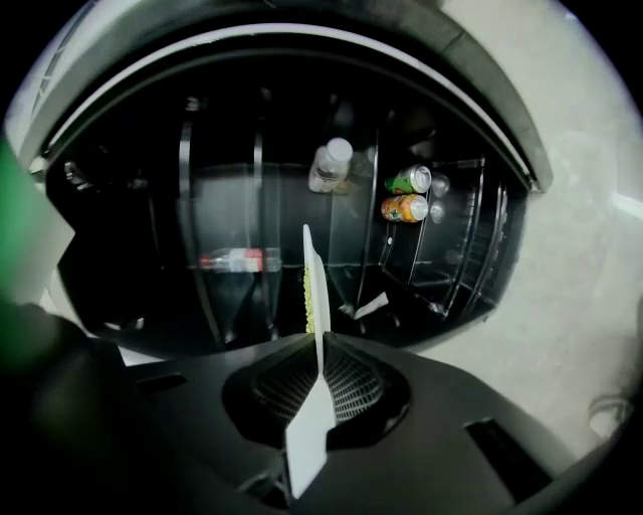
Prompt: Work out how far pixel (329, 217) is from the camera's viewpoint. Give it in cm. Digits only.
Response: 40.6

Prompt: Range to pixel (258, 282)? Give it in cm. Digits only.
Response: 35.4

Prompt: Depth of pixel (244, 279) minus depth of pixel (339, 303)? Give it in cm. Digits only.
Response: 6.5

Prompt: What depth would a depth sensor at the camera report for pixel (379, 210)? Give it in cm. Digits only.
Response: 42.9

Prompt: Depth reading at pixel (366, 306)? Give it in cm. Digits only.
Response: 25.6

